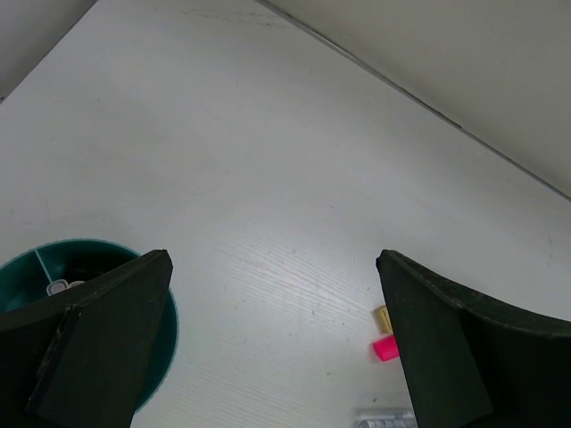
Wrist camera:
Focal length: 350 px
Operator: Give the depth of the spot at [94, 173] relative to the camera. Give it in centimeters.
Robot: ~38.6 centimetres
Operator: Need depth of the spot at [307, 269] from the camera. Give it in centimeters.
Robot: ~44.5 centimetres
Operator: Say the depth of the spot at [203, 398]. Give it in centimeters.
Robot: ~35.9 centimetres
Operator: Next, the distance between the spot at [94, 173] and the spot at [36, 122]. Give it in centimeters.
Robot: ~8.3 centimetres
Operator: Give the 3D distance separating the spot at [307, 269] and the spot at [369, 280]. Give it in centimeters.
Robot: ~9.3 centimetres
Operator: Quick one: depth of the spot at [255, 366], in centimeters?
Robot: ~38.7 centimetres
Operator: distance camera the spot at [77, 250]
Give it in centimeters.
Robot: ~29.0 centimetres
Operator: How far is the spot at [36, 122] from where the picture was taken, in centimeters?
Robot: ~38.0 centimetres
